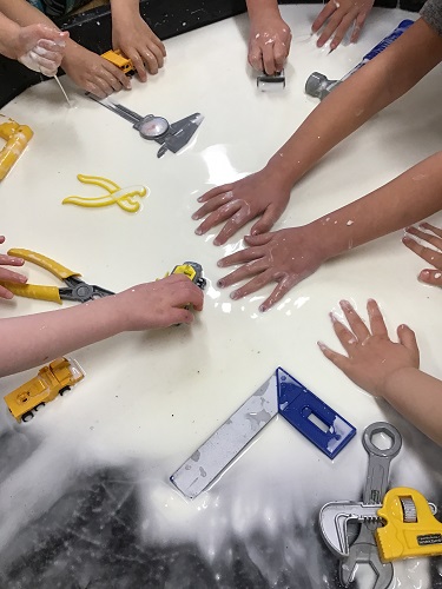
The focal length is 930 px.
(1) The yellow toy truck seen at (x=43, y=388) and the blue plastic square ruler seen at (x=254, y=422): distance? [metres] Tell me briefly.
Solution: I'd say 0.21 m.
(2) Along the viewing direction, how far away is the blue plastic square ruler? [metres] Tell me briefly.
Solution: Depth: 0.90 m.
(3) Report the depth value at the yellow toy truck seen at (x=43, y=388). [metres] Tell me briefly.
Solution: The yellow toy truck seen at (x=43, y=388) sits about 0.92 m away.
